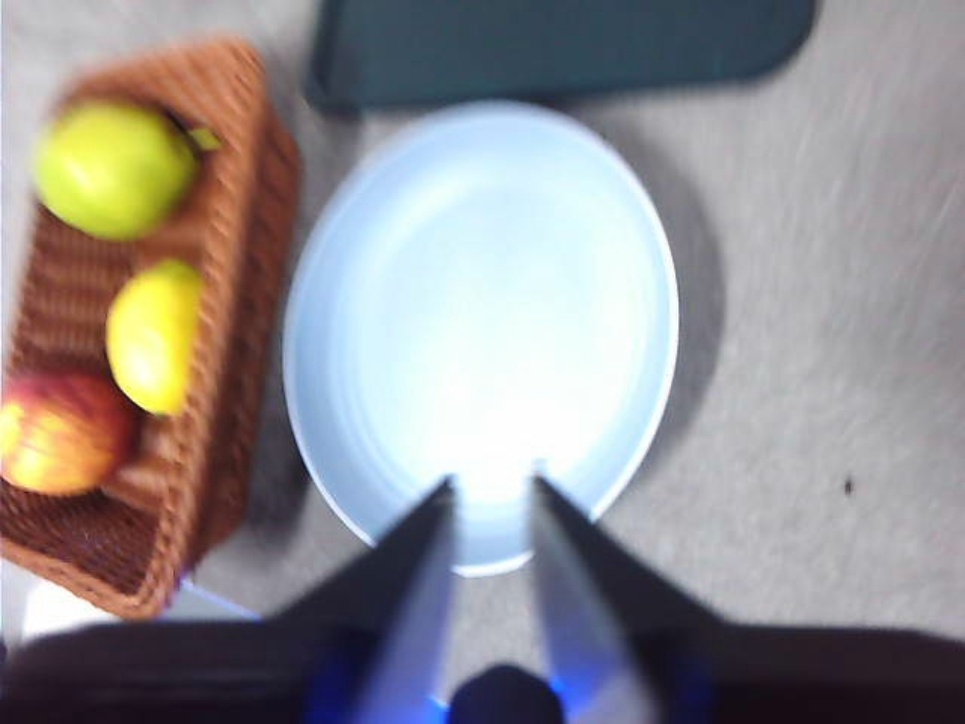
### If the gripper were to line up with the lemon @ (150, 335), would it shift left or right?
Confirmed: left.

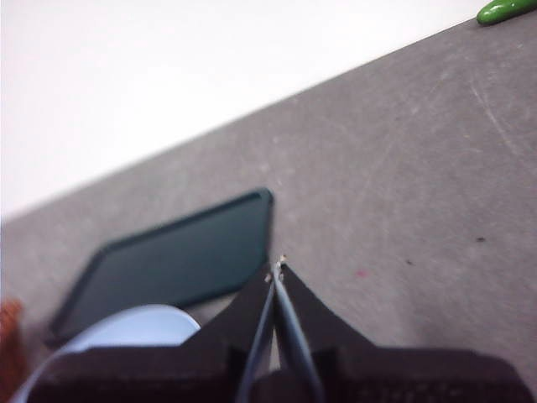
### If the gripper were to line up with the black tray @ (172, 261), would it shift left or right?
Confirmed: left.

